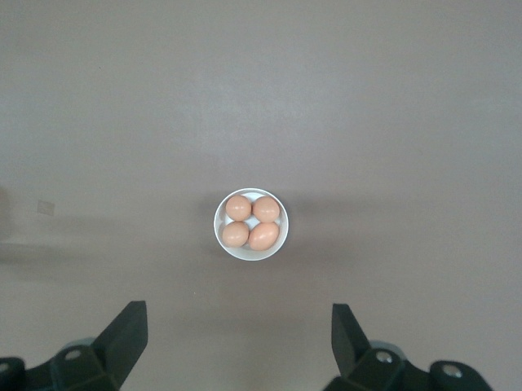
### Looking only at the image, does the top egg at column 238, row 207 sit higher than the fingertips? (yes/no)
Yes.

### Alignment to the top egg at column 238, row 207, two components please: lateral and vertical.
2.4 centimetres left, 0.5 centimetres up.

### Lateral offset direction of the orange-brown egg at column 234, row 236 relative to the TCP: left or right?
Left.

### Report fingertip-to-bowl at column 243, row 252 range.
Roughly 35.4 centimetres.

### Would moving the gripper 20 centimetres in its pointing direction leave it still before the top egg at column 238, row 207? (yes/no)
Yes.

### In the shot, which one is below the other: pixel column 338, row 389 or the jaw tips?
Pixel column 338, row 389.

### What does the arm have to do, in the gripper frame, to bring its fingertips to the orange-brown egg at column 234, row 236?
3.1 centimetres left, 4.1 centimetres down, 33.1 centimetres forward.

